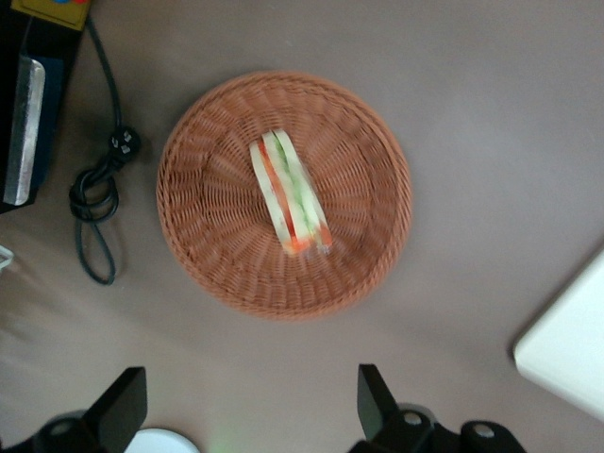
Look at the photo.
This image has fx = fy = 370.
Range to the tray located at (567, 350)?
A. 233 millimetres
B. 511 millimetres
B
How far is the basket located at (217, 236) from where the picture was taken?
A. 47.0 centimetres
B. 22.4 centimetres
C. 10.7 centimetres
A
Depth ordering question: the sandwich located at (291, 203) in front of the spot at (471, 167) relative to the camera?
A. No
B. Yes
B
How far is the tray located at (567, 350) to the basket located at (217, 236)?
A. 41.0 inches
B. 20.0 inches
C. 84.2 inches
B
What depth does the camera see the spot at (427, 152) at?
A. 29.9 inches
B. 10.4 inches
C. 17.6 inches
C
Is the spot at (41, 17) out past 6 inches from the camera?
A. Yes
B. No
A
